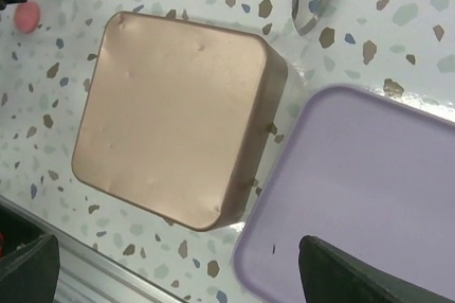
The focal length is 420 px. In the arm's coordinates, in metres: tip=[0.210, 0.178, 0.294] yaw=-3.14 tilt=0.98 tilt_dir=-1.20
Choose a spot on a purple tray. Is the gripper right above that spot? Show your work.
Purple tray: pixel (404, 189)
Going straight down, the gripper lands at: (321, 218)
Gap right in the picture ~ 0.070 m
Gap up in the picture ~ 0.027 m
Picture right, in the arm's axes = (cos(yaw), sin(yaw)) = (cos(-3.14), sin(-3.14)) = (-1.000, -0.002)
Picture up, in the arm's axes = (-sin(yaw), cos(yaw)) = (0.002, -1.000)
Move = gap right * picture right + gap up * picture up = 0.070 * (-1.000, -0.002) + 0.027 * (0.002, -1.000) = (-0.070, -0.027) m
New position = tip + move = (0.210, 0.178) + (-0.070, -0.027) = (0.140, 0.151) m
Length of the move = sqrt((-0.070)**2 + (-0.027)**2) = 0.075 m
Lined up (within 0.02 m)? 0.075 >= 0.02, so no
